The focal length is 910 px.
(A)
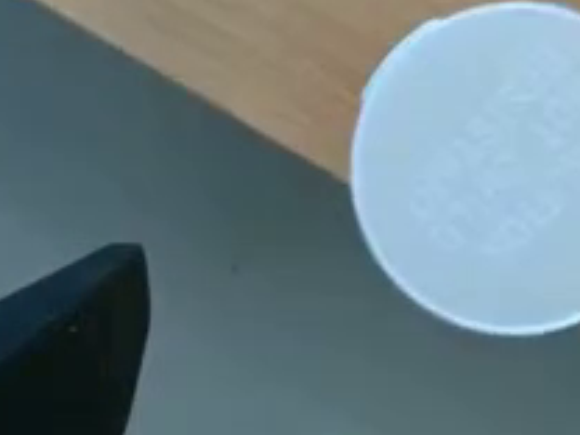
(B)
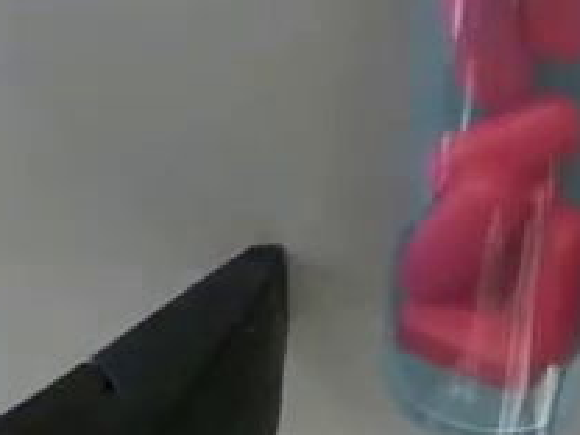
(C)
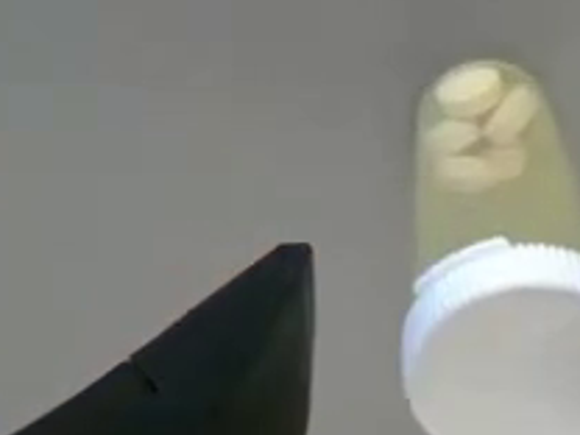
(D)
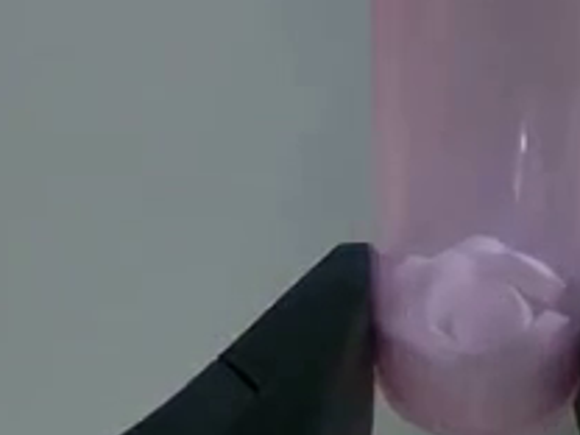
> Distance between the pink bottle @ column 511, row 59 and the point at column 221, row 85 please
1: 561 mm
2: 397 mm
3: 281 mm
3
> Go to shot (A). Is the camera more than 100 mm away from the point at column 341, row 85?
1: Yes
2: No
1
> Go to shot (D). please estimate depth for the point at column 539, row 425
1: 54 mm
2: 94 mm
2
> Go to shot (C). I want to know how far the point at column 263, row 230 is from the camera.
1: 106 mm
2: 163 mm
2
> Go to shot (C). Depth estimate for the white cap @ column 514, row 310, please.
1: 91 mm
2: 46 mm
1
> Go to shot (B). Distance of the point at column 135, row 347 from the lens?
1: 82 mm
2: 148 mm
1
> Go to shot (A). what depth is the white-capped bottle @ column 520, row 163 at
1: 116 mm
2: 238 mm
1
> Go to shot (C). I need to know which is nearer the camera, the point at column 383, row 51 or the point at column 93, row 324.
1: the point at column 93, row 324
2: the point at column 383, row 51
2
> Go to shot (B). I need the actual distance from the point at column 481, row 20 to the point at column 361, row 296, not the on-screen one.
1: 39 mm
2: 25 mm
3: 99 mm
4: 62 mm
1
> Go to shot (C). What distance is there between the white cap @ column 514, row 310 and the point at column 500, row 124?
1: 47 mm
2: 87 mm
1
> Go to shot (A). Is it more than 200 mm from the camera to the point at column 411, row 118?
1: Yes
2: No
2
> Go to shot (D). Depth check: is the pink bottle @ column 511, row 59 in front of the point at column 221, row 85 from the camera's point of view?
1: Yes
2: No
1
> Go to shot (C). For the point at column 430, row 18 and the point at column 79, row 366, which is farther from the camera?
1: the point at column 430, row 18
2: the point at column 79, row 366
2
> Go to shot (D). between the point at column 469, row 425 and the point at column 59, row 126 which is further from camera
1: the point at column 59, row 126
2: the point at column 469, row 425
1
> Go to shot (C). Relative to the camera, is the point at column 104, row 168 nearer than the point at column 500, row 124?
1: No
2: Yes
1
